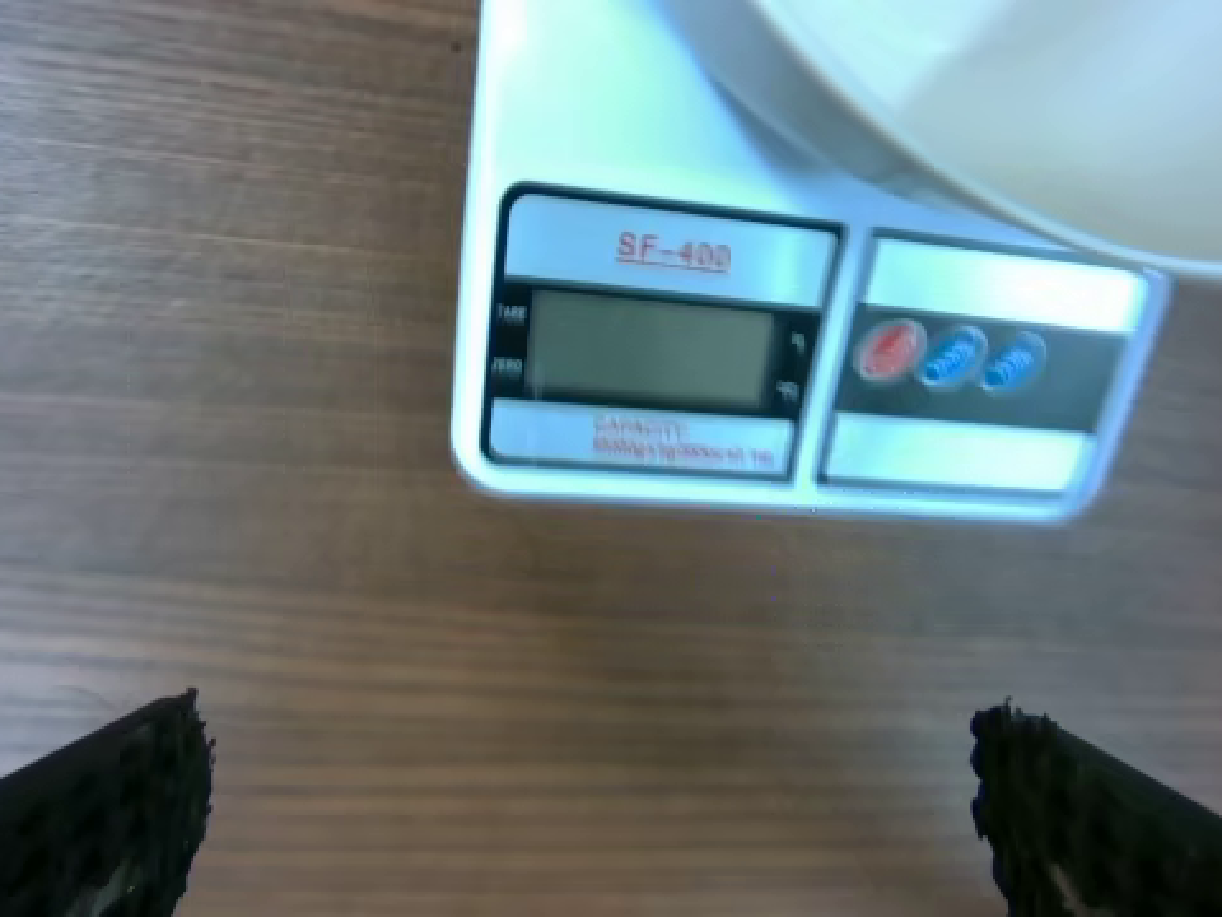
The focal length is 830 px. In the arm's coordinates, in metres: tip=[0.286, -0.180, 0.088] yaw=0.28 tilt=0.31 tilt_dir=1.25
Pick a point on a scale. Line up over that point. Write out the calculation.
Scale: pixel (660, 345)
Where the gripper would land: (531, 521)
Offset right in the image ≈ 0.025 m
Offset up in the image ≈ 0.042 m
Image right, in the arm's axes = (cos(yaw), sin(yaw)) = (cos(0.28), sin(0.28)) = (0.961, 0.276)
Image up, in the arm's axes = (-sin(yaw), cos(yaw)) = (-0.276, 0.961)
Move = offset right × image right + offset up × image up = 0.025 × (0.961, 0.276) + 0.042 × (-0.276, 0.961) = (0.012, 0.047) m
New position = tip + move = (0.286, -0.180) + (0.012, 0.047) = (0.298, -0.133) m
Length of the move = √(0.012² + 0.047²) = 0.049 m
Lined up before the move (within 0.02 m)? 0.049 ≥ 0.02, so no
